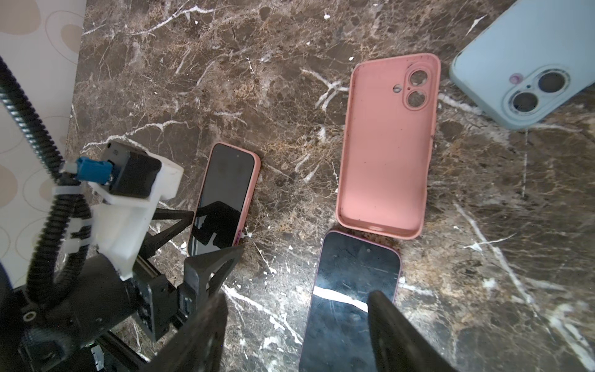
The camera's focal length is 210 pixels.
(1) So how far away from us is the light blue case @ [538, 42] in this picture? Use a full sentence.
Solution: In camera coordinates, the light blue case @ [538, 42] has a depth of 15.0 cm.
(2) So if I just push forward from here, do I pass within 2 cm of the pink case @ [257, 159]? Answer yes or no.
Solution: No.
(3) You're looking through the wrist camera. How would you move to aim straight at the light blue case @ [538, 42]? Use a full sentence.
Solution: To face the light blue case @ [538, 42] head-on, the hand should translate 17.6 cm right and 10.6 cm up.
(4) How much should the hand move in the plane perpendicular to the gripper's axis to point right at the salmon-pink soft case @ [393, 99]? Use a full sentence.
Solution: The horizontal and vertical correction to target the salmon-pink soft case @ [393, 99] is 9.2 cm right and 6.6 cm up.
